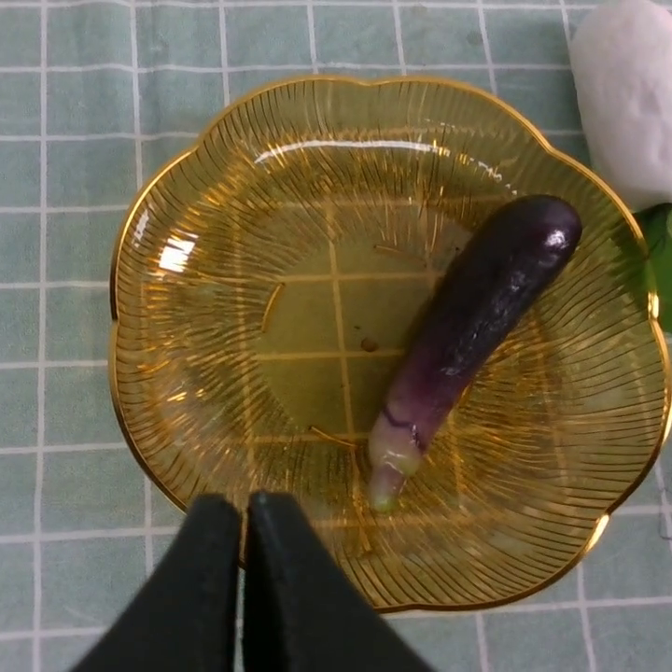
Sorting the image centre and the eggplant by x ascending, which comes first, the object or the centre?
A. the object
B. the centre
B
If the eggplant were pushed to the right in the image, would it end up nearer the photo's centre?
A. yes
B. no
B
